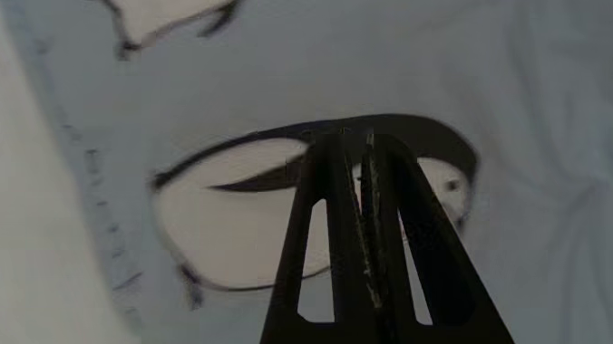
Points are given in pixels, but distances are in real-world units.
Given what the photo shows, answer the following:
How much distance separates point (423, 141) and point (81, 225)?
0.24 metres

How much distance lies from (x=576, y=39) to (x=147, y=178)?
0.602 ft

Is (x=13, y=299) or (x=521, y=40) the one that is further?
(x=13, y=299)

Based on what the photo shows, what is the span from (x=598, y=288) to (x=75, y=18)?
0.889 ft

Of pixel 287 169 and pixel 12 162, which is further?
pixel 12 162

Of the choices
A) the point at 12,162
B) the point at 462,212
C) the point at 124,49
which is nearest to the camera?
the point at 462,212

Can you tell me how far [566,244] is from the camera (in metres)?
0.20

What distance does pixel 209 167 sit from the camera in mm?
237

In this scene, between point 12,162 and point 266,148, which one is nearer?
point 266,148

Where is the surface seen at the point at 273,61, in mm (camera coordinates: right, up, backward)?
(-14, 45, -239)

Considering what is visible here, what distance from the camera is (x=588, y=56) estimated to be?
8.66 inches

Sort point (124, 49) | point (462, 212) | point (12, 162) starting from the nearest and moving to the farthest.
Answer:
point (462, 212) < point (124, 49) < point (12, 162)

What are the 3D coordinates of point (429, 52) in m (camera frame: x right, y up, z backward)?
(0.046, 0.044, -0.218)

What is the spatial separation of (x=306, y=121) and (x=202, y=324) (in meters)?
0.09

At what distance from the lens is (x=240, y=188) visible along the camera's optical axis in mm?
230

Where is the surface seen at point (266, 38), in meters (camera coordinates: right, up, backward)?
(-0.017, 0.055, -0.242)

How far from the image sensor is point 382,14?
9.03 inches

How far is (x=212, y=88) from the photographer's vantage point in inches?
9.64

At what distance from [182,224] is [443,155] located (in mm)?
107

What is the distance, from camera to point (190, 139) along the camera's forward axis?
9.59 inches

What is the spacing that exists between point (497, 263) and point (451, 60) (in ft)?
0.25

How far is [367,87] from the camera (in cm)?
22.4

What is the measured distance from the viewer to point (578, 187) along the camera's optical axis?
203 millimetres
